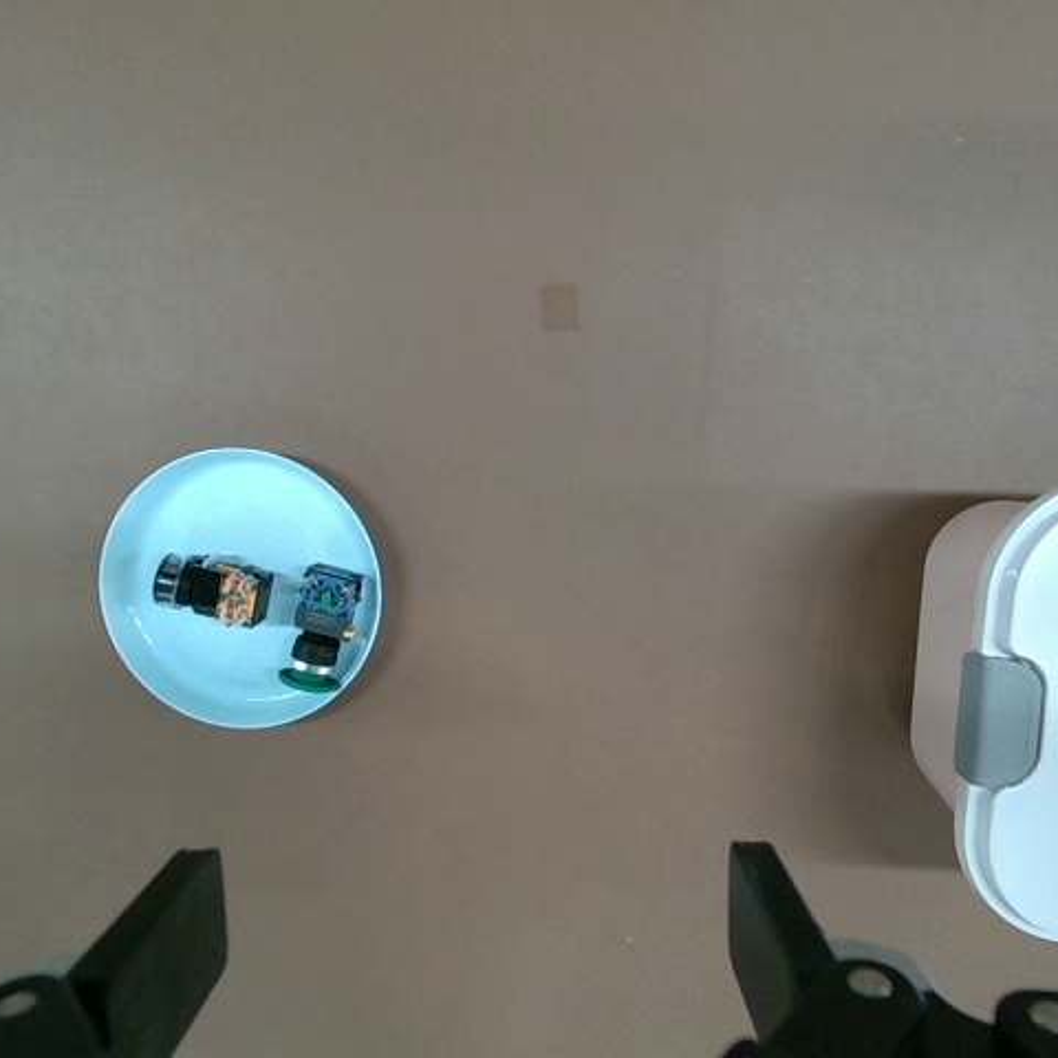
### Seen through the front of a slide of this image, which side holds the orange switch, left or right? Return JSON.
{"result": "left"}

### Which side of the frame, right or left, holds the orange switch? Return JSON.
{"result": "left"}

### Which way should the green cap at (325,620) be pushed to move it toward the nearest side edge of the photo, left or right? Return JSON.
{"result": "left"}

